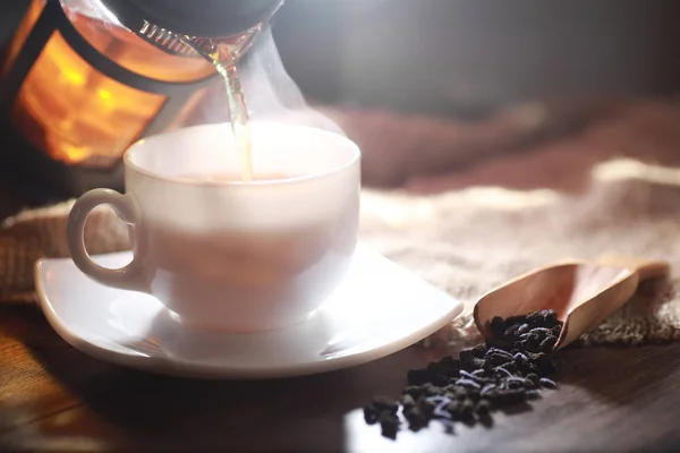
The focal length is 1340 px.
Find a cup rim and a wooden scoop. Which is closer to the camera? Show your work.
Cup rim: pixel (240, 185), depth ≈ 46.4 cm
Wooden scoop: pixel (569, 293), depth ≈ 53.6 cm
Depths: 46.4 < 53.6
Closer to the camera: cup rim
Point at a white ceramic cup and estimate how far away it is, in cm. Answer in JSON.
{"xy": [234, 224], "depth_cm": 46.6}
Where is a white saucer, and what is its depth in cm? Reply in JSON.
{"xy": [283, 352], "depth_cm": 47.7}
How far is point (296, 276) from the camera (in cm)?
48.0
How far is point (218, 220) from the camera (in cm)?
46.6
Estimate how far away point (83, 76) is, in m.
0.562
